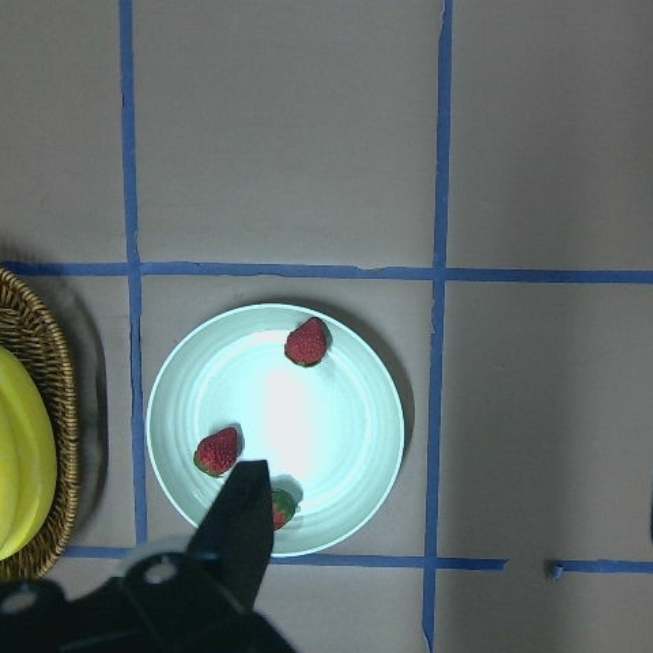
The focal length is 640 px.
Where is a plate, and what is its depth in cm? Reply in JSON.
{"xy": [324, 422], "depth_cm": 50.1}
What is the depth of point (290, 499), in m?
0.499
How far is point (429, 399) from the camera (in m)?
0.505
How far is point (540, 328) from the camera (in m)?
0.496
